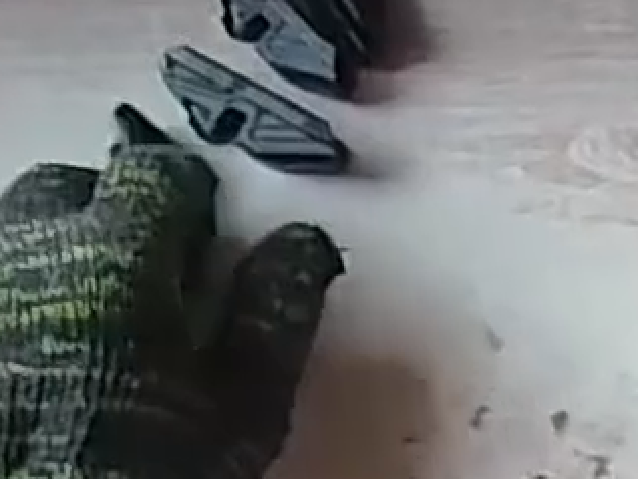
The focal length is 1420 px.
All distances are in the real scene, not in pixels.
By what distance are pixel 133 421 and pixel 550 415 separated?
127 millimetres

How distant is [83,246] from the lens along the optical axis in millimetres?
376

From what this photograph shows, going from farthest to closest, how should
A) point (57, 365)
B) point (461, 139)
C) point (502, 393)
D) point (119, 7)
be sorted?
point (119, 7)
point (461, 139)
point (502, 393)
point (57, 365)

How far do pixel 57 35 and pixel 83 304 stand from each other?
0.587 feet

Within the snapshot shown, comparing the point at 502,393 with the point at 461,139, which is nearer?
the point at 502,393

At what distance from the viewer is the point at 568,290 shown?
434mm

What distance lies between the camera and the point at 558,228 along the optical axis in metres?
0.447

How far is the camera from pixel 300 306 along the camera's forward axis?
1.320ft

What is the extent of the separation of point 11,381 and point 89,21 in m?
0.192

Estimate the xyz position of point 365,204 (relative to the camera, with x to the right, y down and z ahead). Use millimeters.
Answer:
(15, -11, 456)

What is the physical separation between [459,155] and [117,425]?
0.164 metres

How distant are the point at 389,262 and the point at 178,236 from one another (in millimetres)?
75

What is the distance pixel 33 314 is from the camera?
0.365m

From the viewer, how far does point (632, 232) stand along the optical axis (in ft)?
1.455

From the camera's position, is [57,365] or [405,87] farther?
[405,87]

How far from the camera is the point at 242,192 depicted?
1.519 ft

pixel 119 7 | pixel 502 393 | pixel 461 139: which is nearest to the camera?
pixel 502 393

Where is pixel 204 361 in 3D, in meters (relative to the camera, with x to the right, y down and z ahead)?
(-0.031, 0.033, 0.389)

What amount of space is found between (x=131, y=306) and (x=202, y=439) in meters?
0.039

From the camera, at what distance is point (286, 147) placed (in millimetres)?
462

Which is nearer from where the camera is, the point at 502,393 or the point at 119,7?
the point at 502,393

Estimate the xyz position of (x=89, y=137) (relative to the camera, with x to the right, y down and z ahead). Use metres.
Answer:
(-0.078, -0.035, 0.484)

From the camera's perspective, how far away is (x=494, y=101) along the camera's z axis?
1.566ft
